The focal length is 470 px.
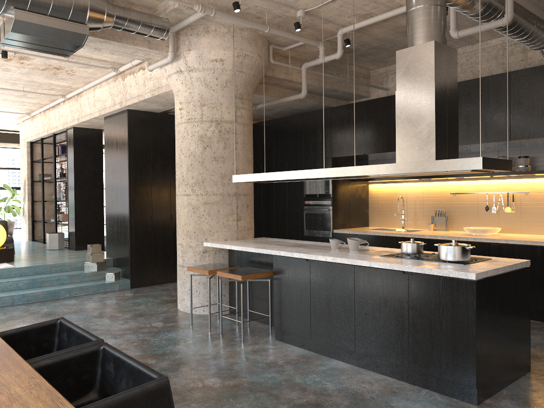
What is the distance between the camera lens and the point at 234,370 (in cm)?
413

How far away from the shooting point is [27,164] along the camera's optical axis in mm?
12133

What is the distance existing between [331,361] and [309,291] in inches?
26.3

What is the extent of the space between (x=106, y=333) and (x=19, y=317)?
158 cm

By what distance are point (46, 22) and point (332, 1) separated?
10.2 feet

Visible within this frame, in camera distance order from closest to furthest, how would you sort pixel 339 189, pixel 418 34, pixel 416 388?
pixel 416 388 → pixel 418 34 → pixel 339 189

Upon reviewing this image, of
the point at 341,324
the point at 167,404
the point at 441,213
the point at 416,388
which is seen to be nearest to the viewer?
the point at 167,404

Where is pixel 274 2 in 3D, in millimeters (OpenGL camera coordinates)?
(34, 2339, -5465)

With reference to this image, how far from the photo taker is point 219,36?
585cm

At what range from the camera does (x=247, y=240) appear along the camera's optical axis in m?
6.18

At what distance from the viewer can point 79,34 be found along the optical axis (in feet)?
15.0

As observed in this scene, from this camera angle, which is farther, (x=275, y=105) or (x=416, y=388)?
(x=275, y=105)

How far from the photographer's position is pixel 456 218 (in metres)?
7.39

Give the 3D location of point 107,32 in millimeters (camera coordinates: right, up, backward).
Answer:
(-1876, 1955, -5358)

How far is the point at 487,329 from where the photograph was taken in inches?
137

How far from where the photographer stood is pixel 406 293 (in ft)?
12.4

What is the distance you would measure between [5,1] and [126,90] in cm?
348

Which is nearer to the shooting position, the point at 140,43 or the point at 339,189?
the point at 140,43

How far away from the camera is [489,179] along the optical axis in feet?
23.0

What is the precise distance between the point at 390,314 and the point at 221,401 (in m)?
1.51

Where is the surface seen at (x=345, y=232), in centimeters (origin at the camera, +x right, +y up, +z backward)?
(122, -48, -780)

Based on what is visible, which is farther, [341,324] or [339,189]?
[339,189]

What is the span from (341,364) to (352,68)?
5.59 metres
